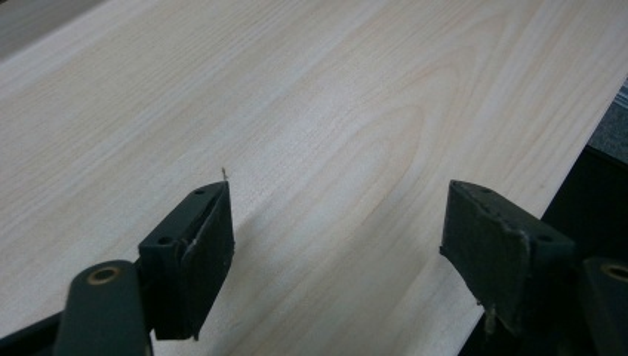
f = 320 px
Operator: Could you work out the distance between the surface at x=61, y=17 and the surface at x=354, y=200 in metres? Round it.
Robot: 0.16 metres.
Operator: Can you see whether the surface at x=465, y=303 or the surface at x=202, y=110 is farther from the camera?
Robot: The surface at x=202, y=110.
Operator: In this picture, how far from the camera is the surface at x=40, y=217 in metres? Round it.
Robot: 0.11 metres.
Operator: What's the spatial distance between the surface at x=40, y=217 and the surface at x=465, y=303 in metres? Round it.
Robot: 0.15 metres.
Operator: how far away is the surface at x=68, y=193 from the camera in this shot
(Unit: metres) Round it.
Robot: 0.12 metres.
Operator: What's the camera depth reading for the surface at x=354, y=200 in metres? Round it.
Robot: 0.12 metres.
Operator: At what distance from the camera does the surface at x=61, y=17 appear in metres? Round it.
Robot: 0.15 metres.
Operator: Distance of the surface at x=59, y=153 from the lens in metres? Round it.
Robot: 0.12 metres.
